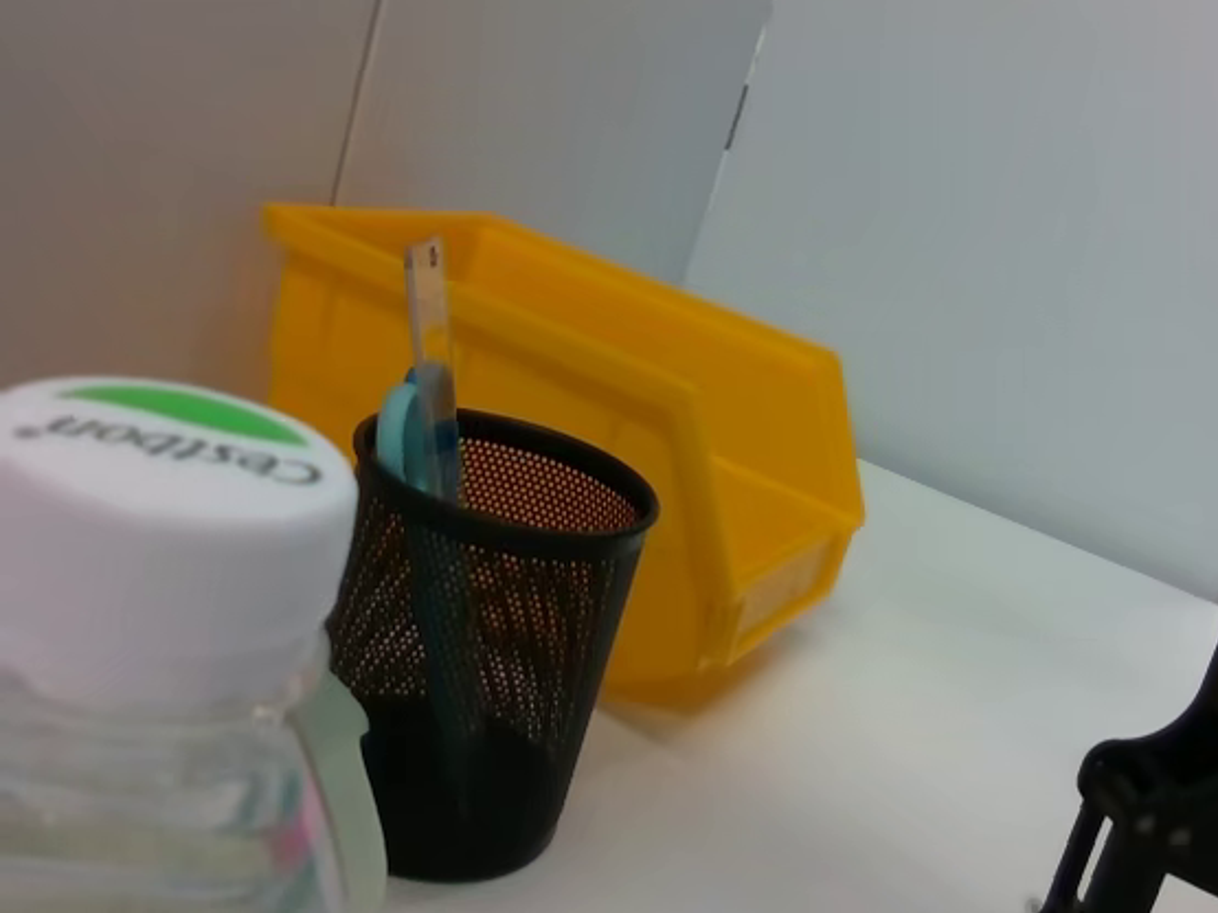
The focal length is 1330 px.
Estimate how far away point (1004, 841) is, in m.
0.461
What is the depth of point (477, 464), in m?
0.393
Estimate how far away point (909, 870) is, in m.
0.427
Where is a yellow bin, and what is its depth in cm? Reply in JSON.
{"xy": [725, 407], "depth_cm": 56.0}
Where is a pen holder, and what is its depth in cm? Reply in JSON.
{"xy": [475, 620], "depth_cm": 32.9}
